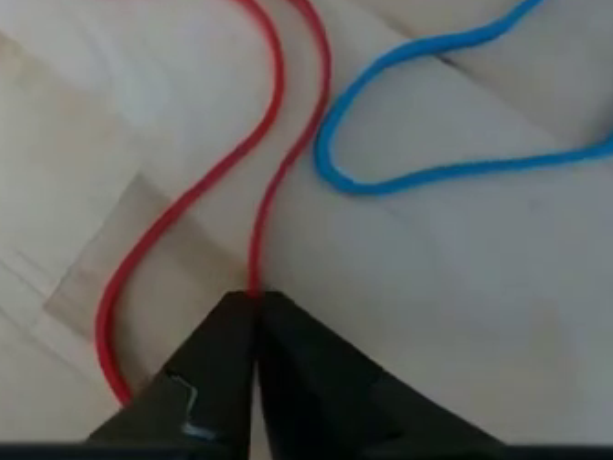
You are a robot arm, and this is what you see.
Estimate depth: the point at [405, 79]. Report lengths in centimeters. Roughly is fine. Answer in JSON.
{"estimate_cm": 11}

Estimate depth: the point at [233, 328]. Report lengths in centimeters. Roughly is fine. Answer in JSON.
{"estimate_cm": 9}

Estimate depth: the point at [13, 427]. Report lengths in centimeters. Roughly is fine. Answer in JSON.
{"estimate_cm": 10}

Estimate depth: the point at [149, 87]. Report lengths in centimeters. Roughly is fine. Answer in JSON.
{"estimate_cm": 10}

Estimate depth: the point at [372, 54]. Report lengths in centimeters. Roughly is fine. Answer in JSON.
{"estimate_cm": 11}

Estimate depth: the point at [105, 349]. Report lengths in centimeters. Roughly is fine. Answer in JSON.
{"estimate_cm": 10}

